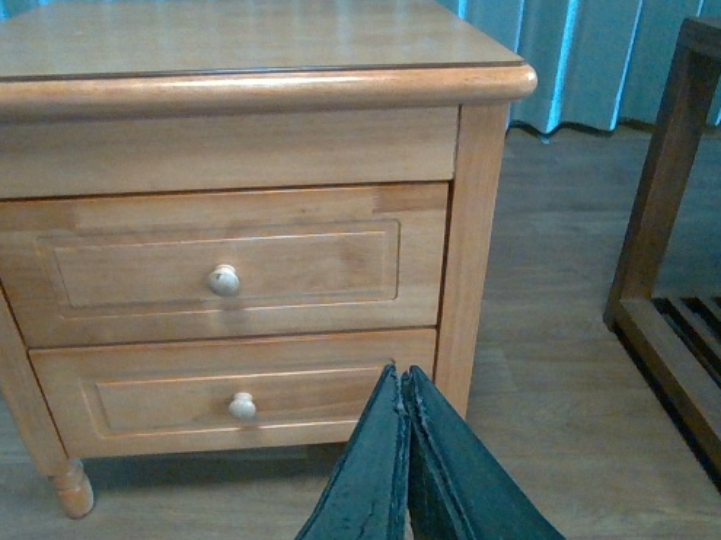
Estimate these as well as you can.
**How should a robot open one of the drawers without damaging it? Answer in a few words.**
Grip the knob and pull straight out gently.

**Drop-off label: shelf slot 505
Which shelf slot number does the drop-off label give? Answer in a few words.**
Slot 505

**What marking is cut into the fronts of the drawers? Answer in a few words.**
A rectangular grooved outline.

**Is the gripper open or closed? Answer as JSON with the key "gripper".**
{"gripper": "closed"}

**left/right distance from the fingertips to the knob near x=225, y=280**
Left 103 mm

